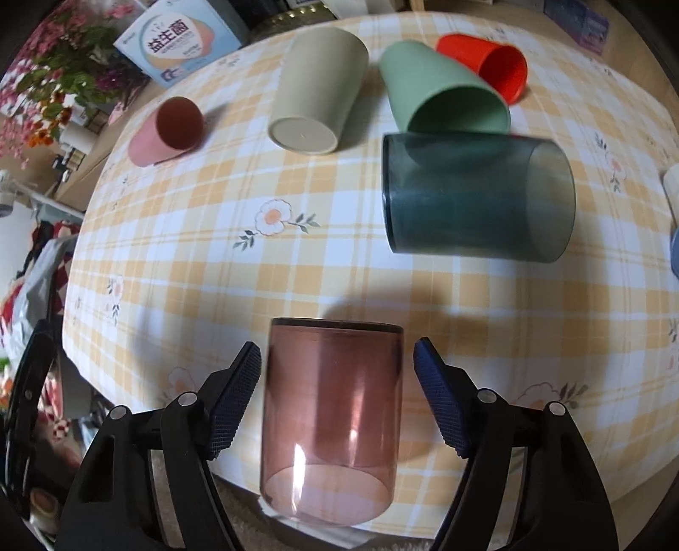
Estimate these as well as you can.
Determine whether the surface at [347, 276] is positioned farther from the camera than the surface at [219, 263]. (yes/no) No
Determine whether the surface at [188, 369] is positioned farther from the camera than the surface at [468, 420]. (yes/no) Yes
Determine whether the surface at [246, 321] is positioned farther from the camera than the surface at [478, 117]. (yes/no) Yes
